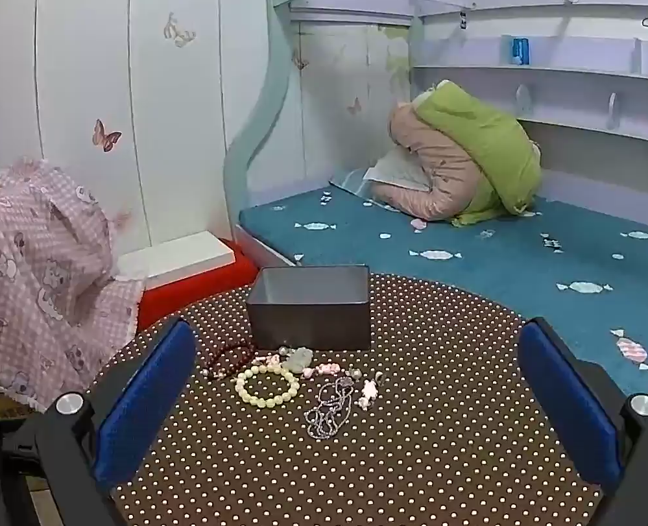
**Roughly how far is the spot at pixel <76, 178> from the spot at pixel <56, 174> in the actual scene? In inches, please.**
about 9.9 in

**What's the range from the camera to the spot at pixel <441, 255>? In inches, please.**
about 50.6 in

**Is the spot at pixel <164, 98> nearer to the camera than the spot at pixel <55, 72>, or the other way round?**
the spot at pixel <55, 72>

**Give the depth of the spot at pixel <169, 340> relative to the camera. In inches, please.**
about 4.0 in

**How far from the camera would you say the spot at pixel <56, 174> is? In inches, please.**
about 43.5 in

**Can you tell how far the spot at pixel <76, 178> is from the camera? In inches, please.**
about 52.8 in

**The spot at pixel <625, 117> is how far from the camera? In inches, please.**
about 47.0 in

